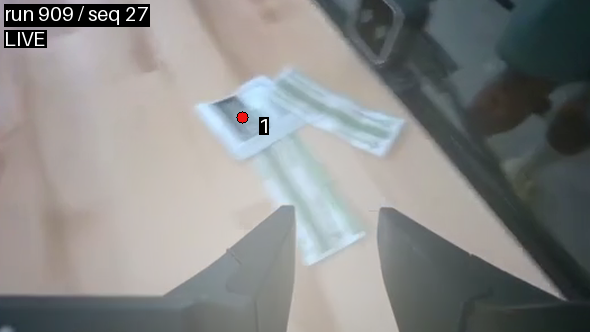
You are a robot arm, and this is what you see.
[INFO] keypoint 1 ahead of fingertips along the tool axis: 5.3 inches.
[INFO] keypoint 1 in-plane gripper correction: Left: 2.1 inches; up: 0.2 inches.
